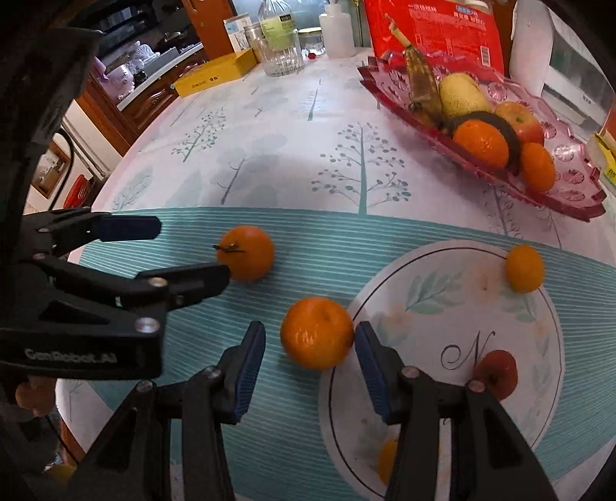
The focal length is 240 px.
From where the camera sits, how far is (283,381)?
0.451ft

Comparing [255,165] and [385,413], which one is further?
[255,165]

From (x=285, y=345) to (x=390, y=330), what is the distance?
6.8 centimetres

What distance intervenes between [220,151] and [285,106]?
0.110 m

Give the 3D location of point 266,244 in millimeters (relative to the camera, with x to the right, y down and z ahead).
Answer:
(-28, -14, 152)

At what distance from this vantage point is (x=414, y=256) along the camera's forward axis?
15.4cm

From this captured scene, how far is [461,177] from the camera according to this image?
0.173 metres

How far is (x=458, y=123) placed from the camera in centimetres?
14.4

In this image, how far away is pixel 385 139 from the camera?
20.6cm

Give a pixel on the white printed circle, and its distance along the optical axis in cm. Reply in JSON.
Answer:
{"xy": [454, 293], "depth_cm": 13.9}

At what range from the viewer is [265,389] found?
5.40 inches

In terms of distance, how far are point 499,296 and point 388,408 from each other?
131 mm

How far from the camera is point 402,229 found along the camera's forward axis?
0.164 meters

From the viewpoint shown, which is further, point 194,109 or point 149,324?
point 194,109

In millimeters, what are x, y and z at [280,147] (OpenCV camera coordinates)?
(-31, -125, 226)

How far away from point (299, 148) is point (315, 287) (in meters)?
0.148

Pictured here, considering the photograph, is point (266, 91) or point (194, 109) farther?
point (194, 109)

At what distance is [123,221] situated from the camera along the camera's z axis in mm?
128
